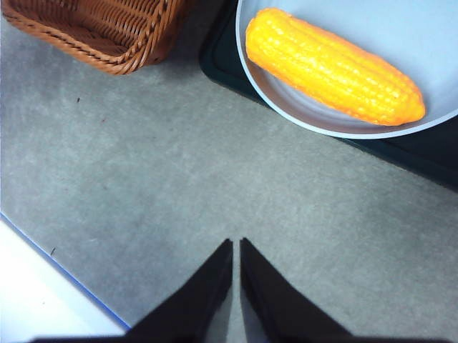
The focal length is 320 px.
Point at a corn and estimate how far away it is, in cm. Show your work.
Pixel: (335, 66)
Edges: (247, 27), (422, 116)
Size in the image = √((422 - 247)² + (116 - 27)²) = 196 px
Real size ≈ 13.5 cm
Depth = focal length · real size / size in the image = 320 · 13.5 / 196 = 22.0 cm
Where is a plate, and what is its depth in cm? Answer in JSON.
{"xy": [286, 107], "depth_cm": 24.3}
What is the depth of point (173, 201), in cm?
28.6
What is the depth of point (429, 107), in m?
0.218
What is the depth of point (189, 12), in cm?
30.0
